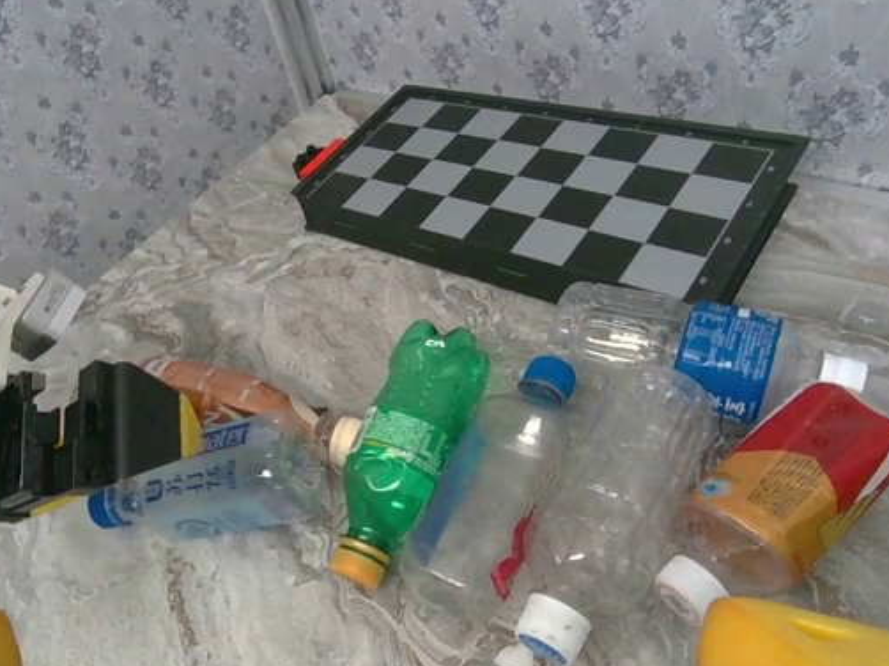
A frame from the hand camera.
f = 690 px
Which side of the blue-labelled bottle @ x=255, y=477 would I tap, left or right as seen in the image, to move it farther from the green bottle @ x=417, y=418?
Right
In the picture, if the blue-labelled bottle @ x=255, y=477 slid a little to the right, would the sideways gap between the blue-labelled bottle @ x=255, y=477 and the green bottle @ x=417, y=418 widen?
No
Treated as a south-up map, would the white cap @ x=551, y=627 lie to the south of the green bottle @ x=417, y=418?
No
